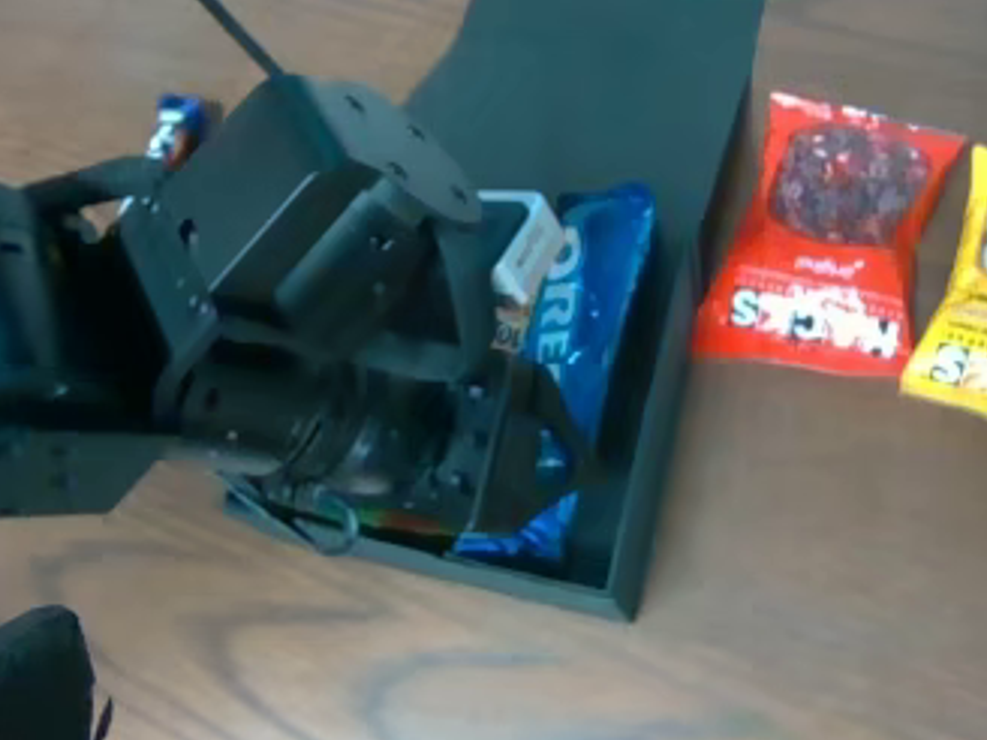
Q: An instruction says 'move ___ from the red packet at (804, 308) to reach the blue Oreo packet at (576, 329)' in the camera's view. Which word would make it wrong, right or left?
A: right
Q: To keep the red packet at (804, 308) from colliding with the blue Oreo packet at (576, 329), which sideways direction in the image should it not be moved, right or left?
A: left
